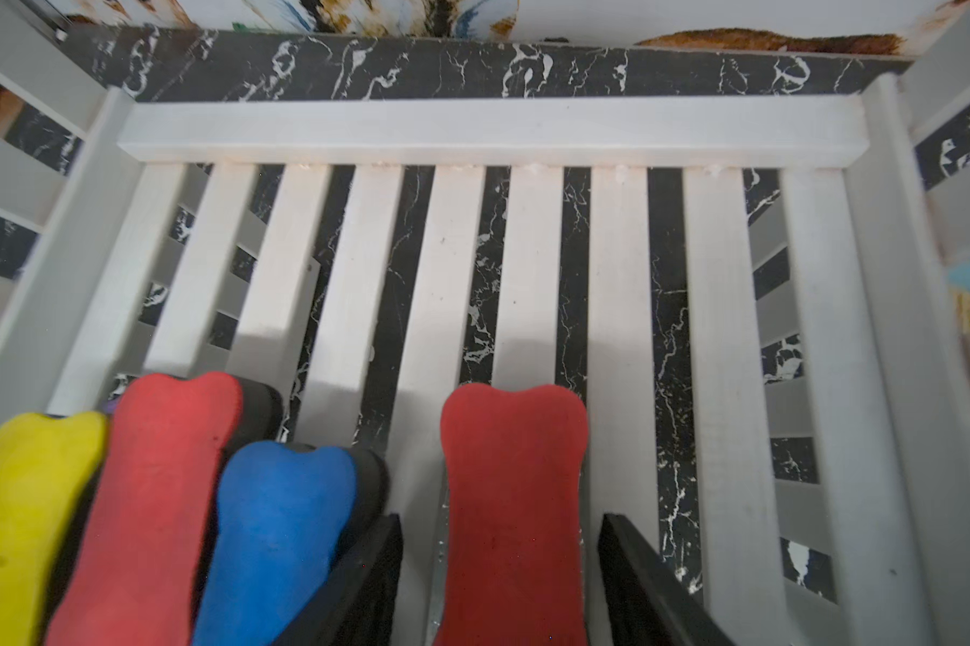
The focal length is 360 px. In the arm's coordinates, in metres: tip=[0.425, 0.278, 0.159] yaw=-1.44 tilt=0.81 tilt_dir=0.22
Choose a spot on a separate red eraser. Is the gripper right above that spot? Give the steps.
Separate red eraser: pixel (529, 543)
Where the gripper would land: (503, 533)
Error right in the image ≈ 0.007 m
Error up in the image ≈ 0.000 m
Image right, in the arm's axes = (cos(yaw), sin(yaw)) = (cos(-1.44), sin(-1.44)) = (0.130, -0.991)
Image up, in the arm's axes = (-sin(yaw), cos(yaw)) = (0.991, 0.130)
Move = error right * image right + error up * image up = 0.007 * (0.130, -0.991) + 0.000 * (0.991, 0.130) = (0.001, -0.007) m
New position = tip + move = (0.425, 0.278) + (0.001, -0.007) = (0.426, 0.271) m
Distance to move = sqrt(0.001^2 + (-0.007)^2) = 0.007 m
Lined up (within 0.02 m)? 0.007 < 0.02, so yes
